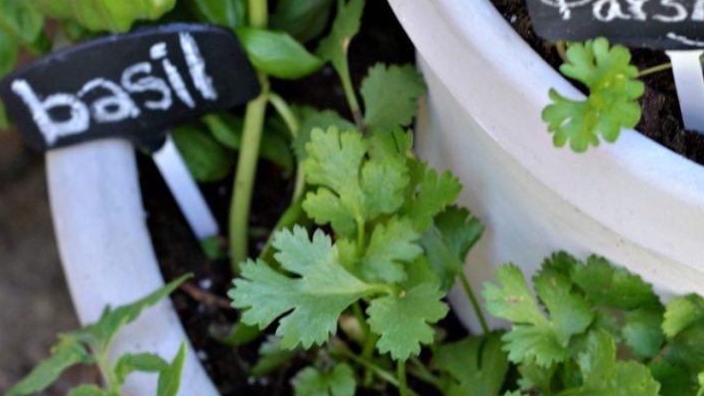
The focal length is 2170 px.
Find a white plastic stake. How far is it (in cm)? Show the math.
Pixel: (185, 190)
Opposite edges: (161, 145), (209, 237)
Size in pixels = sqrt((209 - 161)^2 + (237 - 145)^2) = 104 px
True size ≈ 3.5 cm
Depth = focal length * true size / size in pixels = 2170 * 3.5 / 104 = 73.0 cm
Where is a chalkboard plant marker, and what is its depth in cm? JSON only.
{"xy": [678, 12], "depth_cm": 55.8}
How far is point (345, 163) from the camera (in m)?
0.61
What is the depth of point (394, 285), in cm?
61.9
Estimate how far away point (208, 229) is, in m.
0.74
